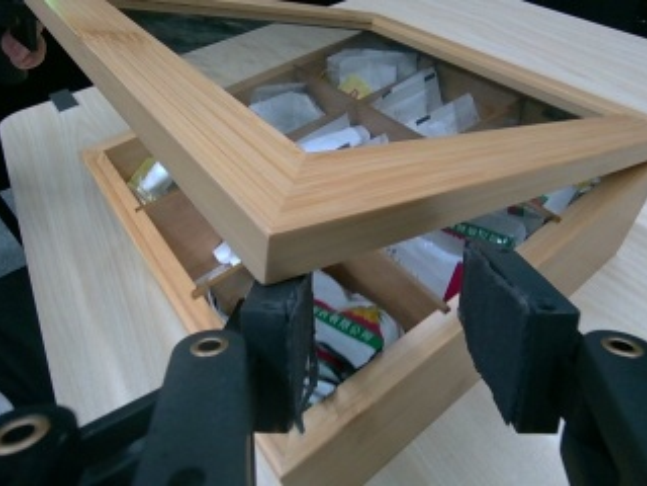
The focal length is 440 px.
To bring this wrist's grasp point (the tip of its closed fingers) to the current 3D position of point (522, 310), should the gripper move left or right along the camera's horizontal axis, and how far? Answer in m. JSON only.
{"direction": "right", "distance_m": 0.017}

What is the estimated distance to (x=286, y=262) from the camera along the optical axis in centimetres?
7.9

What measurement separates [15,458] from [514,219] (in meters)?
0.182

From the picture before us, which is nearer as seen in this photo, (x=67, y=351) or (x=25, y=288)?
(x=67, y=351)

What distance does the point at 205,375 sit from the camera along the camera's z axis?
0.063 metres

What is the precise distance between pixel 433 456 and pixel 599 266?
146mm

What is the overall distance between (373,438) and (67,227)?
28.7 centimetres

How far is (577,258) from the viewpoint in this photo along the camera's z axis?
0.202 metres

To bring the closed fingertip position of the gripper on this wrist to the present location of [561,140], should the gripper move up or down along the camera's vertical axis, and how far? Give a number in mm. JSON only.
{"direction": "up", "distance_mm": 46}

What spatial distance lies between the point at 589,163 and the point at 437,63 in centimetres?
16.2

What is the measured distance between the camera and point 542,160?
134 millimetres

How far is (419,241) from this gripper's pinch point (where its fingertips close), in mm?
86

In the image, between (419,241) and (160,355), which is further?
(160,355)

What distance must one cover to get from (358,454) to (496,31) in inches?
19.30

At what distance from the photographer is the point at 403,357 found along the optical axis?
0.491 feet

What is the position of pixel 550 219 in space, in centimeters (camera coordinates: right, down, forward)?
(9.9, -1.0, 18.4)

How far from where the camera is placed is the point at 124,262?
30.5 cm

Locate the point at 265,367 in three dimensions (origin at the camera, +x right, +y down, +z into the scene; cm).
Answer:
(-0.9, 2.1, 7.3)

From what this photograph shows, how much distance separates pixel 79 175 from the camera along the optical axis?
1.258 feet

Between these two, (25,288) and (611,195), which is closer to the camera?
(611,195)

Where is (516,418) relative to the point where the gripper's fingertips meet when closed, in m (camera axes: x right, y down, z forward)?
(0.018, 0.024, -0.038)

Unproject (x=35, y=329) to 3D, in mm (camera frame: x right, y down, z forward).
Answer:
(-214, 64, 339)

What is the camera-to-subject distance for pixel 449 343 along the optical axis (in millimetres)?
154

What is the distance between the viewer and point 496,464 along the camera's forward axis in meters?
0.190

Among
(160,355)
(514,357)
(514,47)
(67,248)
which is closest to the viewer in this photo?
(514,357)

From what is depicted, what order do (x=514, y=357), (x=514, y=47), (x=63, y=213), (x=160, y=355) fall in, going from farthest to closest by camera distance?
(x=514, y=47) → (x=63, y=213) → (x=160, y=355) → (x=514, y=357)

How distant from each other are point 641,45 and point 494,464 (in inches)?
18.10
